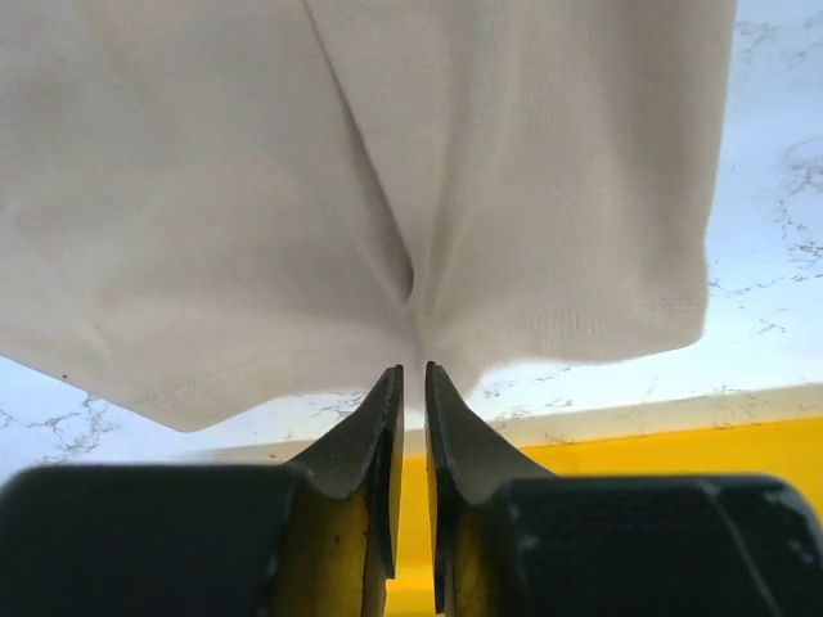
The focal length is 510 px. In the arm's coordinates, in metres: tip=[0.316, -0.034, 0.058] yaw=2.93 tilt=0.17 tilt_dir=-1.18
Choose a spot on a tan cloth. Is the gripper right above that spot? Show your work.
Tan cloth: pixel (266, 199)
Spot straight below the gripper: (426, 281)
Offset right in the image ≈ -0.052 m
Offset up in the image ≈ 0.030 m
Image right, in the arm's axes = (cos(yaw), sin(yaw)) = (cos(2.93), sin(2.93)) = (-0.978, 0.210)
Image up, in the arm's axes = (-sin(yaw), cos(yaw)) = (-0.210, -0.978)
Move = offset right × image right + offset up × image up = -0.052 × (-0.978, 0.210) + 0.030 × (-0.210, -0.978) = (0.045, -0.040) m
New position = tip + move = (0.316, -0.034) + (0.045, -0.040) = (0.361, -0.074) m
Length of the move = √(0.045² + (-0.040)²) = 0.060 m
Lined up (within 0.02 m)? 0.060 ≥ 0.02, so no
